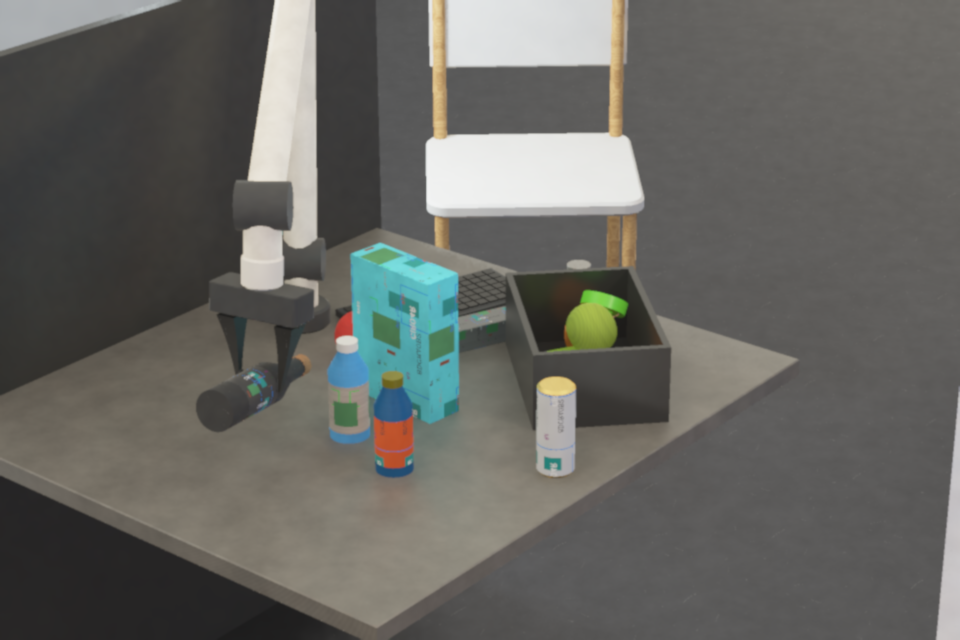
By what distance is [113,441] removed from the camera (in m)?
3.241

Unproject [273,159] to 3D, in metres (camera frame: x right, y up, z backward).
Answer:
(-0.283, 0.220, -3.104)

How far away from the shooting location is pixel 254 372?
3.120m

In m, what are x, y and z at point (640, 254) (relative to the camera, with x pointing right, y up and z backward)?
(0.389, 0.159, -5.481)

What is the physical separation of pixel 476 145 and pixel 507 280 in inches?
55.86

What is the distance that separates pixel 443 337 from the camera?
324.9cm

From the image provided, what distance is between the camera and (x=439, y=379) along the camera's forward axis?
3.270m

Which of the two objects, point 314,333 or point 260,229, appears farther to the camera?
point 314,333

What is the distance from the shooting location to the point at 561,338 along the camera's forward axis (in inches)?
139.12

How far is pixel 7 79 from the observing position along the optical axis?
3229 millimetres

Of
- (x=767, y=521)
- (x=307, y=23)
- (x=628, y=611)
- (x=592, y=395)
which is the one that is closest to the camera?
(x=592, y=395)

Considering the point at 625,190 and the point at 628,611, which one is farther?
the point at 625,190

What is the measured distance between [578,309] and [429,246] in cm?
60.6

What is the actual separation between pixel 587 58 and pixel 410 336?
170.9cm

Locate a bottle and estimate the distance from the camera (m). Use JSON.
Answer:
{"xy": [348, 394], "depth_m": 3.198}

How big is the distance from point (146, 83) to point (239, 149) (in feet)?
0.817

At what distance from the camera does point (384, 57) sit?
6.904 metres

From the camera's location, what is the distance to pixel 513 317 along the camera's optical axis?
3417 mm
